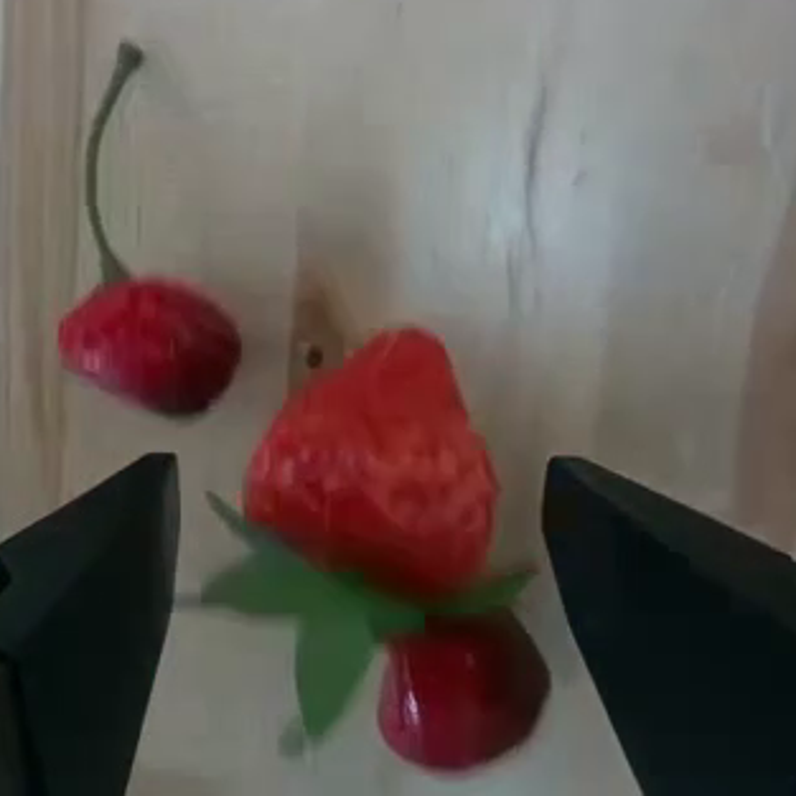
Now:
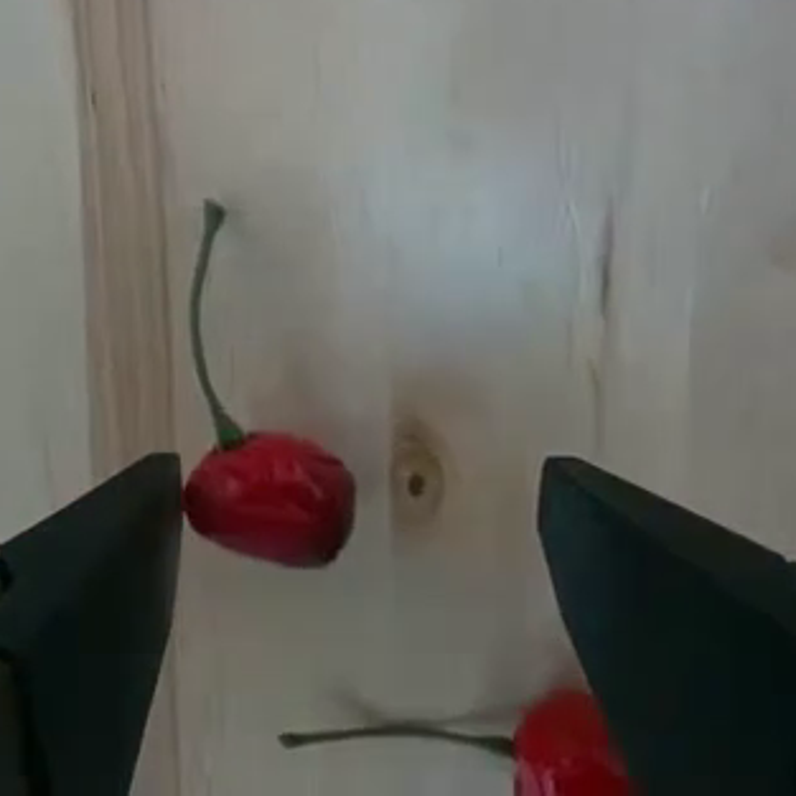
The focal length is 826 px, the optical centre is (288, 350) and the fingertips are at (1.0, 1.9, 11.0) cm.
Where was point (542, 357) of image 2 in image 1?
[460, 235]
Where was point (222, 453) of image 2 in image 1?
[106, 293]
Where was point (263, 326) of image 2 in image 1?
[169, 177]
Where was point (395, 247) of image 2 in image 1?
[312, 111]
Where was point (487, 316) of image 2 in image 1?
[404, 186]
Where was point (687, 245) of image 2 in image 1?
[625, 134]
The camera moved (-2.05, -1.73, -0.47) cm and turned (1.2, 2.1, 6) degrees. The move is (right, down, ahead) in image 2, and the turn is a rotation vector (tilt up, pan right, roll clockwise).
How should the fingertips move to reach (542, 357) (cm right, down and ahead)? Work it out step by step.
Same point in image 1: (460, 235)
Lens distortion: small
Without the rotation = (460, 235) rotated by (-1.2, -2.1, -6) degrees = (416, 238)
Shift in x = 416 - 542 = -126 px
Pixels from centre = 416 - 288 = 128 px
Depth = (focal length * move right - pixels from centre * move ahead) / shift = (826 * (-2.05) - 128 * (-0.47)) / (-126) = (-1693.3 - (-60.16)) / (-126) = -1633.14 / (-126) = 13.0 cm
Right of the camera = (x - centre x) * depth / focal length = (542 - 288) * 13.0 / 826 = 4.0 cm
Down from the camera = (y - centre y) * depth / focal length = (357 - 350) * 13.0 / 826 = 0.1 cm
Offset = (right, down, depth) - fingertips = (4.0, 0.1, 13.0) - (1.0, 1.9, 11.0) = (3.0, -1.8, 2.0) cm
Between the fingers? no
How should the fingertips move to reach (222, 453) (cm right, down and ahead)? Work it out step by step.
Same point in image 1: (106, 293)
Lens distortion: small
Without the rotation = (106, 293) rotated by (-1.2, -2.1, -6) degrees = (70, 331)
Shift in x = 70 - 222 = -152 px
Pixels from centre = 70 - 288 = -218 px
Depth = (focal length * move right - pixels from centre * move ahead) / shift = (826 * (-2.05) - (-218) * (-0.47)) / (-152) = (-1693.3 - 102.46) / (-152) = -1795.76 / (-152) = 11.8 cm
Right of the camera = (x - centre x) * depth / focal length = (222 - 288) * 11.8 / 826 = -0.9 cm
Down from the camera = (y - centre y) * depth / focal length = (453 - 350) * 11.8 / 826 = 1.5 cm
Offset = (right, down, depth) - fingertips = (-0.9, 1.5, 11.8) - (1.0, 1.9, 11.0) = (-1.9, -0.4, 0.8) cm
Between the fingers? maybe
